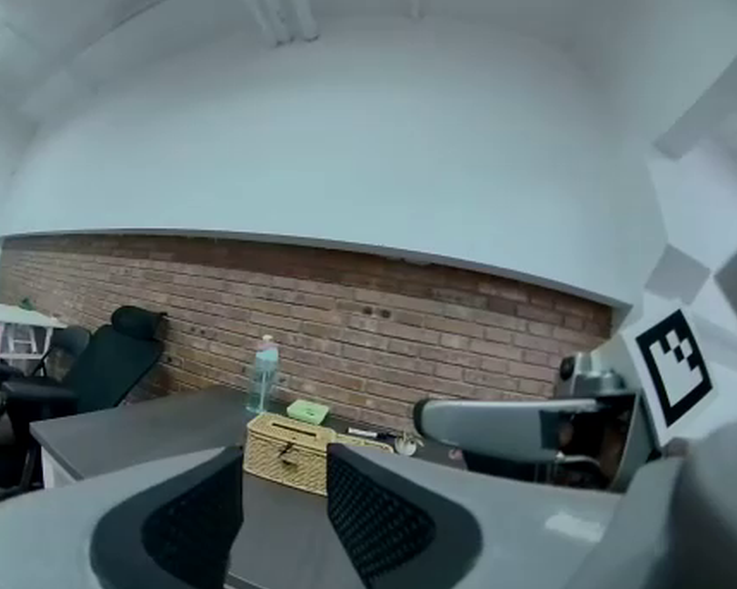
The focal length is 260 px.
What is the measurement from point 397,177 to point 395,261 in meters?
0.341

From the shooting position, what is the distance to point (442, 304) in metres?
1.081

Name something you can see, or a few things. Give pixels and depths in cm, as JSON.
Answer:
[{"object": "box", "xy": [294, 449], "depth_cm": 42.7}]

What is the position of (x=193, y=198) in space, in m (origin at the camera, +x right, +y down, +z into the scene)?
(-0.817, -0.496, 1.037)

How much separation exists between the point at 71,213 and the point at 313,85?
6.169 feet

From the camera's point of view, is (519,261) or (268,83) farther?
(268,83)

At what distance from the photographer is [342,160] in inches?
41.74

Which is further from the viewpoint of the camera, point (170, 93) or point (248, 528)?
point (170, 93)

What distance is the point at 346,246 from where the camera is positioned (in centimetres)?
102.6

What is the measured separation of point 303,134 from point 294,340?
94.7 cm

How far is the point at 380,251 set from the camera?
40.65 inches

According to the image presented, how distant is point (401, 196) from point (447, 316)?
506mm

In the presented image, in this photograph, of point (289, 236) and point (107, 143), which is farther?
point (107, 143)

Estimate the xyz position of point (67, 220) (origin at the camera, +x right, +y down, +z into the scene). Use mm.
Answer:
(-2073, -623, 1046)

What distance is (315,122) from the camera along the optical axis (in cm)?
110.6

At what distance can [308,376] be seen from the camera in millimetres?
1009

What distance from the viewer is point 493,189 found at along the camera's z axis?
40.85 inches

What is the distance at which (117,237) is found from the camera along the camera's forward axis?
1150mm
